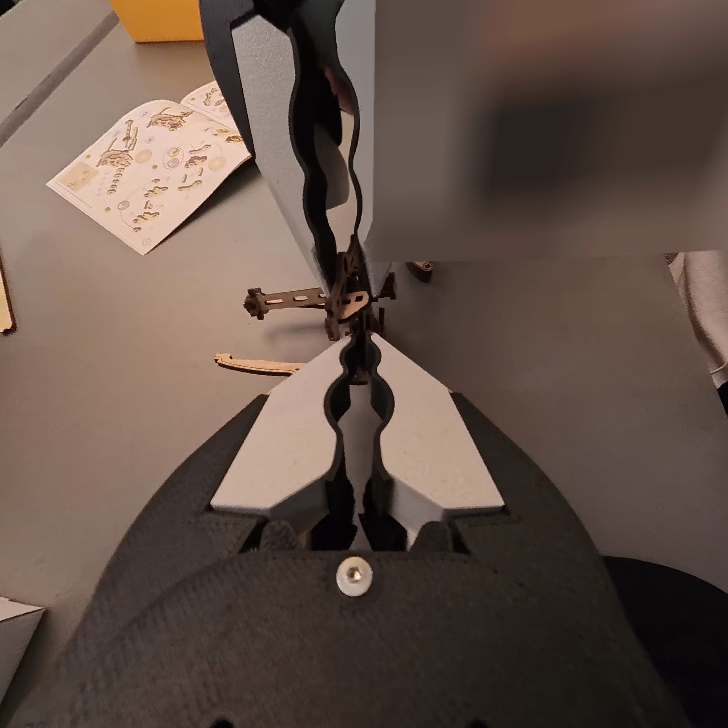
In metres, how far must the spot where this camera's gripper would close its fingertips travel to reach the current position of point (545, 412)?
0.115

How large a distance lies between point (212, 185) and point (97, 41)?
35.6cm

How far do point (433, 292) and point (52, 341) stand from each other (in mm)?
258

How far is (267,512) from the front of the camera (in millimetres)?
64

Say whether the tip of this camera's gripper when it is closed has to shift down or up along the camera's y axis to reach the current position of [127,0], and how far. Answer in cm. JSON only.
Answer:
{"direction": "up", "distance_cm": 39.1}

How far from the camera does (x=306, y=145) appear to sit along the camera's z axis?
0.124 meters

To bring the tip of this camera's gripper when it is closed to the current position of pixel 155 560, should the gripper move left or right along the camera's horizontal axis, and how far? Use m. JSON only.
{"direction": "left", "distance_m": 0.038}

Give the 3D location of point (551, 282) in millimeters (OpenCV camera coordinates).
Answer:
(131, -57, 213)

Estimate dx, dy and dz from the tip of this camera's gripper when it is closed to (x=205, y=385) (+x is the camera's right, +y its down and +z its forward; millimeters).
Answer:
(-97, 27, 34)

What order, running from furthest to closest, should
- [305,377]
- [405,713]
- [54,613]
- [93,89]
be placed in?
[93,89] → [54,613] → [305,377] → [405,713]

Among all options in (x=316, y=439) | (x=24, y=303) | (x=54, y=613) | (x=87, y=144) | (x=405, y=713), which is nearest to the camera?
(x=405, y=713)

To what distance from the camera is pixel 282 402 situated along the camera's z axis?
3.66 inches

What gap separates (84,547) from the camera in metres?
0.152

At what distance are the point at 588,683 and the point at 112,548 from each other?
7.77 inches

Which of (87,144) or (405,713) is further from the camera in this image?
(87,144)

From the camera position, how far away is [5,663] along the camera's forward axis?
0.127 m

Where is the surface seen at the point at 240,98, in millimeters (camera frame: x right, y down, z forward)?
(-48, -104, 119)

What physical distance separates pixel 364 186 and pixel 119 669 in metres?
0.133

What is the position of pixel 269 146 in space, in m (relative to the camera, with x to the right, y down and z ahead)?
(-0.038, -0.087, 0.122)

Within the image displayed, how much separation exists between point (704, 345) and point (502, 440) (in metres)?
0.219

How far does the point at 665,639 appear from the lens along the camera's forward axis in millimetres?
119

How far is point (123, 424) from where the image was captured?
17.8 cm

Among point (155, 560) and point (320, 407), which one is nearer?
point (155, 560)

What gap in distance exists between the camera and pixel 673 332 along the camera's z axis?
19.4cm

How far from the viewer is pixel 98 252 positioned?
234mm

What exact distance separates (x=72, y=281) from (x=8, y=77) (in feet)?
1.162

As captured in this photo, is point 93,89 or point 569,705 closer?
point 569,705
